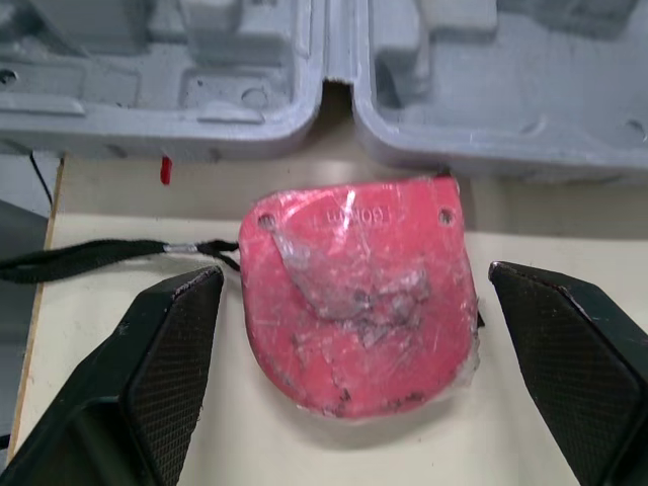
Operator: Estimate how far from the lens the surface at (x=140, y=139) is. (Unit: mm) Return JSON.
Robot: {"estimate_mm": 94}
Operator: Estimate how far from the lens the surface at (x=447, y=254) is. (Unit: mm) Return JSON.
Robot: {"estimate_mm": 95}
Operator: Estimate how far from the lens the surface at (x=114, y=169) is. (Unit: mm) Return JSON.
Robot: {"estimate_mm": 108}
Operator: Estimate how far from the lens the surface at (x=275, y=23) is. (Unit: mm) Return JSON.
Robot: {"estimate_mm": 109}
